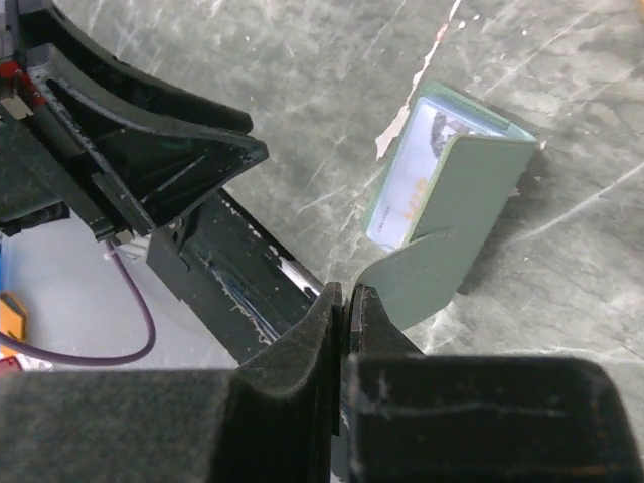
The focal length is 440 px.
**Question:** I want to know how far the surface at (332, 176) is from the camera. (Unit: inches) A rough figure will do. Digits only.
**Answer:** 12

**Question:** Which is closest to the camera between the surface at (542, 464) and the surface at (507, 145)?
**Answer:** surface at (542, 464)

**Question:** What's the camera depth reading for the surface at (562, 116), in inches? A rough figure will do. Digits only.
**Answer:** 8

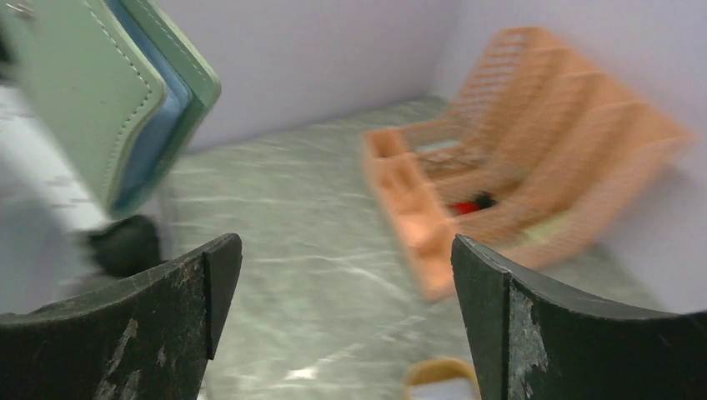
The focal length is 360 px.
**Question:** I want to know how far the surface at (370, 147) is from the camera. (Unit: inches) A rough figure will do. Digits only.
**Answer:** 27

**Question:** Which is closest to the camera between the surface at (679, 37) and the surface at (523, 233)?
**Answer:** surface at (679, 37)

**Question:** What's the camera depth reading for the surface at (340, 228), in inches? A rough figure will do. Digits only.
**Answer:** 26

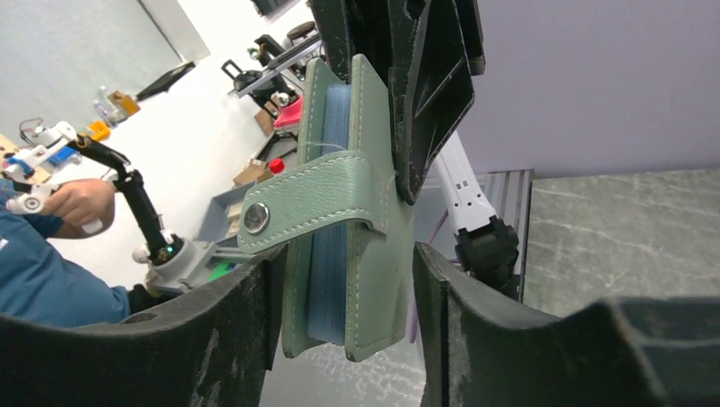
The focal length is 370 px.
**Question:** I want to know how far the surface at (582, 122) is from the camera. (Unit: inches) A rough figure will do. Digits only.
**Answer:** 27

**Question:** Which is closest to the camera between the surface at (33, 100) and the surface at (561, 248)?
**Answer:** surface at (561, 248)

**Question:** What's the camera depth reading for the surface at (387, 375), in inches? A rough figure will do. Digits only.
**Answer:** 23

